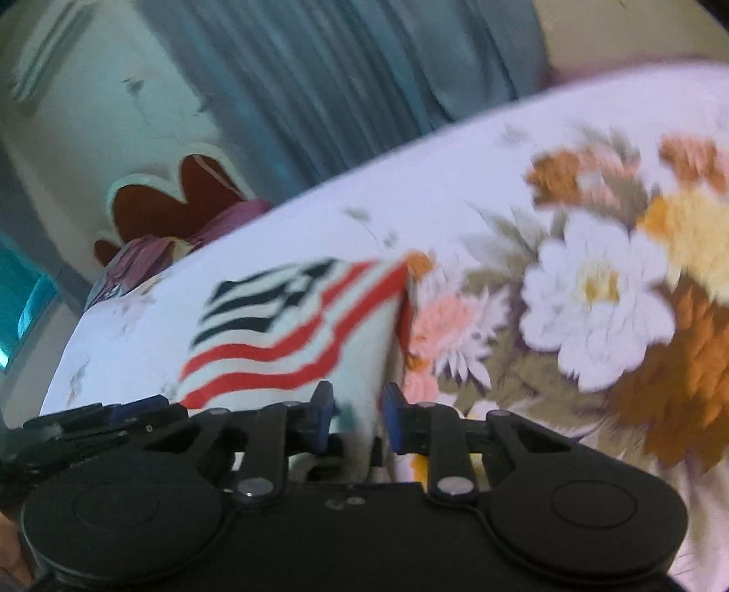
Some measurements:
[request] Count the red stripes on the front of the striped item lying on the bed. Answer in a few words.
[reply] Two red stripes
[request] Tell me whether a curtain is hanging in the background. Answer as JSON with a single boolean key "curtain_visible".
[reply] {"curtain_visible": true}
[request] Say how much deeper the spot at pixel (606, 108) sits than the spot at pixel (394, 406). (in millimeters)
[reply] 200 mm.
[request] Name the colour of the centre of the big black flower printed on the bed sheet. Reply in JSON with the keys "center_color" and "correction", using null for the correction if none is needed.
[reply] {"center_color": "yellow", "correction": "The big flower with the yellow centre is white, not black."}
